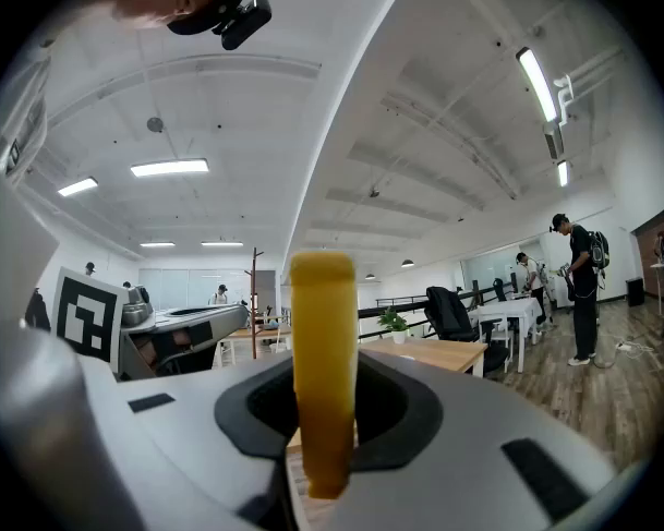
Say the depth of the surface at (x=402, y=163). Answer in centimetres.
around 278.6 cm

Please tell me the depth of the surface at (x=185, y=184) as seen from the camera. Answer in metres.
around 2.643 m

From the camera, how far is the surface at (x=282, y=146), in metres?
around 2.342 m

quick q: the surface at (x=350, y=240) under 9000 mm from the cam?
yes

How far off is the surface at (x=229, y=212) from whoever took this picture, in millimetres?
around 3957 mm

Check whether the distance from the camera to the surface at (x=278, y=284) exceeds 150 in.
yes

